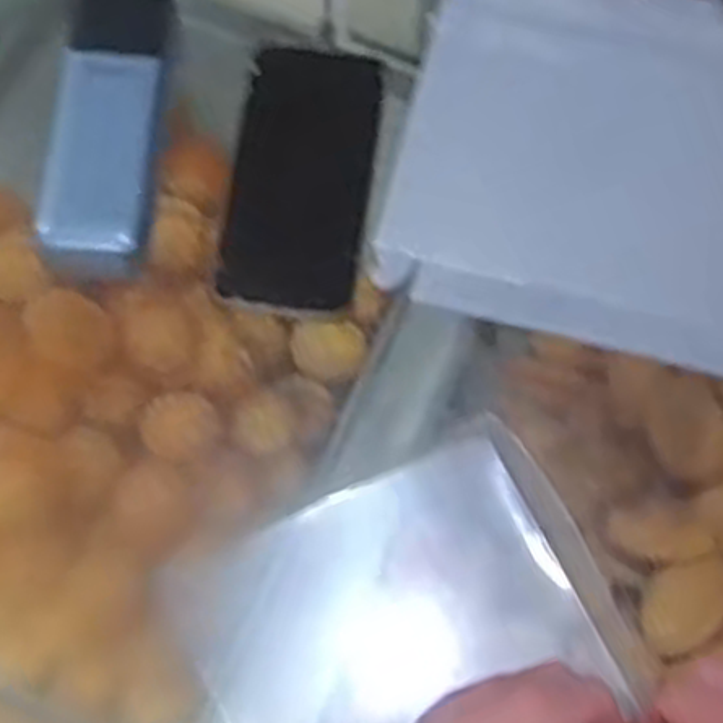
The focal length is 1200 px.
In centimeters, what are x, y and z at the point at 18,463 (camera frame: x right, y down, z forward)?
(-22.1, 6.6, 77.2)

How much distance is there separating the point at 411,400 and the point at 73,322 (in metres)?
0.27

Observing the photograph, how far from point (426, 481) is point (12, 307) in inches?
12.59

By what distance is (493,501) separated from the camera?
2.882 feet

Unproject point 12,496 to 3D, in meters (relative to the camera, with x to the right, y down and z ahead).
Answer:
(-0.227, 0.088, 0.777)

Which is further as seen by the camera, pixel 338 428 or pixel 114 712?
pixel 338 428

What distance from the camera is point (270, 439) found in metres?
0.86

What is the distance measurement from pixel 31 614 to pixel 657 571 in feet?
1.42

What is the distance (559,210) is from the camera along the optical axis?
2.201 ft

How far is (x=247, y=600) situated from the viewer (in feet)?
2.84

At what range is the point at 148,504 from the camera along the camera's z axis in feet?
2.68

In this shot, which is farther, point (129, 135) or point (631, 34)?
point (631, 34)

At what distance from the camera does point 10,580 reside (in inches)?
31.35

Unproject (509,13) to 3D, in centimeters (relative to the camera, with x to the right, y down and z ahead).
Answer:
(8.5, -19.8, 69.6)

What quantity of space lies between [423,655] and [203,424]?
0.24 metres

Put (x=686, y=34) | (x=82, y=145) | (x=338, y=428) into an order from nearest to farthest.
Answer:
(x=82, y=145)
(x=686, y=34)
(x=338, y=428)

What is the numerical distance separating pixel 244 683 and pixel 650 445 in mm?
339

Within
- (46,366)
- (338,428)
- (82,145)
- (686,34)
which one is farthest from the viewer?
(338,428)

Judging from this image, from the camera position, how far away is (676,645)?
819 millimetres

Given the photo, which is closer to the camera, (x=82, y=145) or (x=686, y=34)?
(x=82, y=145)

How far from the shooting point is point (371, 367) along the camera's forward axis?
3.098ft

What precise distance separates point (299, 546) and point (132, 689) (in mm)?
155

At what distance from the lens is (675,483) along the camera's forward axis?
82.9 cm
